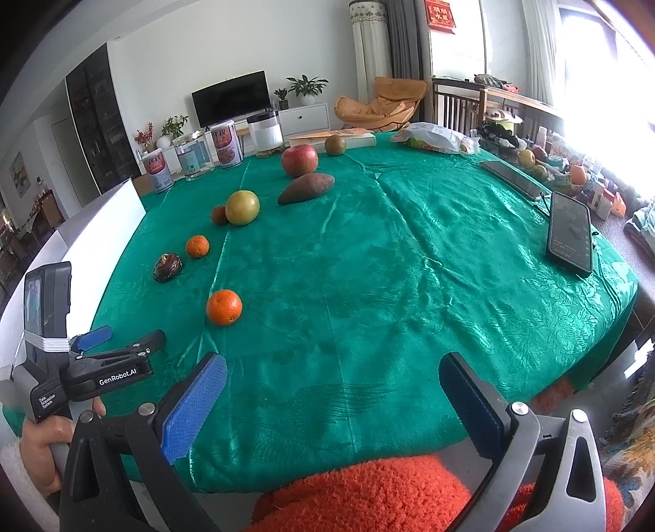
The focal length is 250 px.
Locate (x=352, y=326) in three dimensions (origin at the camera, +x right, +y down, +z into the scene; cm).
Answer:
(1.7, 3.7, 20.6)

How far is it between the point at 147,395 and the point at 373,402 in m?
0.20

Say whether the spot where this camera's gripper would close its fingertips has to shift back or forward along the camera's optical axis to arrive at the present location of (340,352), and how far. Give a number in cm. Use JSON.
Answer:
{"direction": "forward", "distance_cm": 6.2}

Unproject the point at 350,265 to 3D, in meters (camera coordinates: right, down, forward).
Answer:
(0.020, -0.016, 0.258)

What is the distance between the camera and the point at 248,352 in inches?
7.80

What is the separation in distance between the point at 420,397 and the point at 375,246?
169mm

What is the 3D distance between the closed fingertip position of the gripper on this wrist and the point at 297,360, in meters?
0.07

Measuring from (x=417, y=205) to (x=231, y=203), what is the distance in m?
0.26

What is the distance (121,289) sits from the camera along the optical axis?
284 millimetres

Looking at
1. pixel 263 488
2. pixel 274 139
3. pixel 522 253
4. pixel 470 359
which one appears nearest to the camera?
pixel 263 488

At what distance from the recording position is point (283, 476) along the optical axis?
5.07 inches

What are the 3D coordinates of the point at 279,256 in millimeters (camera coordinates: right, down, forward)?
(-59, -28, 282)

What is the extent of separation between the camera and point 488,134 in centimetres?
66.1

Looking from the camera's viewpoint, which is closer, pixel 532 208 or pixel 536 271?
pixel 536 271

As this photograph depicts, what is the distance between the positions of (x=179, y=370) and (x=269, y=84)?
308.0 cm

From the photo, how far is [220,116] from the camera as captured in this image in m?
2.25

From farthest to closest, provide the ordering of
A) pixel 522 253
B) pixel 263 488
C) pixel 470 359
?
1. pixel 522 253
2. pixel 470 359
3. pixel 263 488

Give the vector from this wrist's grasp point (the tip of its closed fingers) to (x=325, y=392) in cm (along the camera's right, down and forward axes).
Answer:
(-0.5, 4.3, 3.9)

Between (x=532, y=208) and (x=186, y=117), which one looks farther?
(x=186, y=117)

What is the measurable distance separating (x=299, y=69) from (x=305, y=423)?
125.36 inches

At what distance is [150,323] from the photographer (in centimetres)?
23.1

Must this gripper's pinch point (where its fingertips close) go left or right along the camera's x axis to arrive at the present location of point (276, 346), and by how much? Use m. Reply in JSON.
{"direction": "left", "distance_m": 0.047}

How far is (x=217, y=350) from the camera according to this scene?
0.20 meters

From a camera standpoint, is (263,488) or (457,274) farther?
(457,274)

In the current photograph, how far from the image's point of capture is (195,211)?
41.2cm

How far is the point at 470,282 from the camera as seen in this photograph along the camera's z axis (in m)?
0.22

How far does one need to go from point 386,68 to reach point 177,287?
2.95 m
